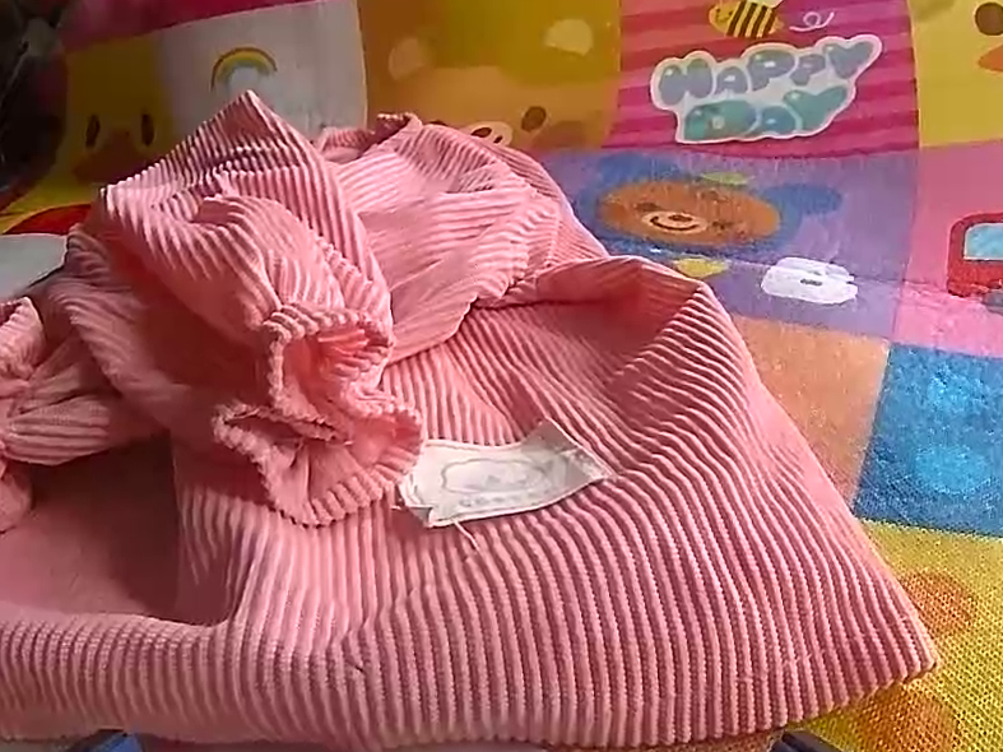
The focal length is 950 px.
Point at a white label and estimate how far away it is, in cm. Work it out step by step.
Pixel: (504, 474)
Opposite edges: (399, 490), (599, 459)
Apparent size = sqrt((599 - 399)**2 + (490 - 459)**2) = 202 px
Actual size ~ 5.1 cm
Distance from the camera = focal length * actual size / apparent size = 950 * 5.1 / 202 = 24.0 cm
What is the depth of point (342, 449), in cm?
23.8
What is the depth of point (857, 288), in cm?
33.6
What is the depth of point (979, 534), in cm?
22.2
